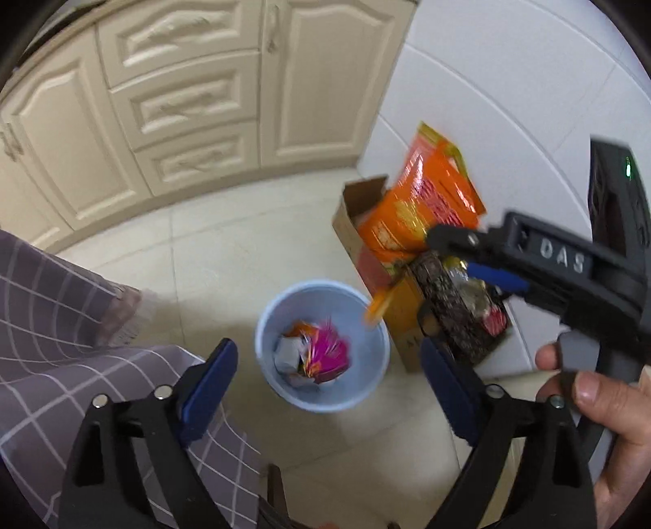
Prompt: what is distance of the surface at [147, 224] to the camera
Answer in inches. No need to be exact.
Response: 29 inches.

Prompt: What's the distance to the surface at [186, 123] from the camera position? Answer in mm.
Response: 529 millimetres.

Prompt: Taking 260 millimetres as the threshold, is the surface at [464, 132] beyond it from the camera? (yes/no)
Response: Yes.

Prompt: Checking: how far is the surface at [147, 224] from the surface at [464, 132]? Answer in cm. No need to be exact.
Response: 105 centimetres.

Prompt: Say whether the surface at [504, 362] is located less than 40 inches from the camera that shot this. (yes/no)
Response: Yes.

